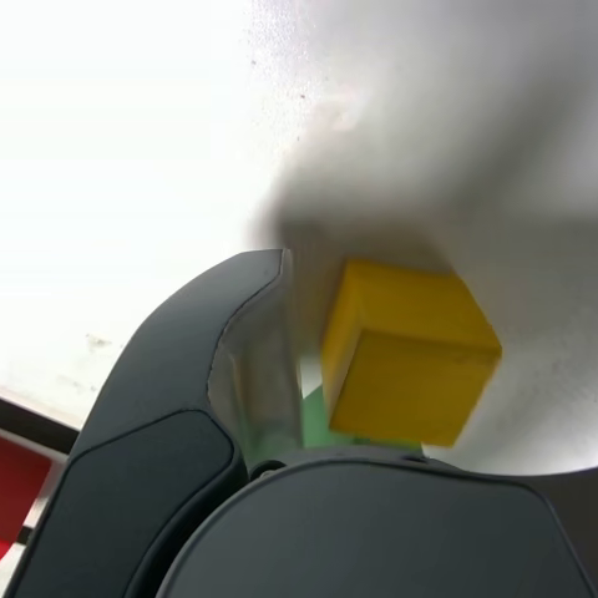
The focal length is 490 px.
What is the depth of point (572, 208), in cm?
15.0
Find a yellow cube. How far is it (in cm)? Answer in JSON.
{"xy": [409, 353], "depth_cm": 13.0}
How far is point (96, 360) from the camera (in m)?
0.182
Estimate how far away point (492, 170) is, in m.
0.143
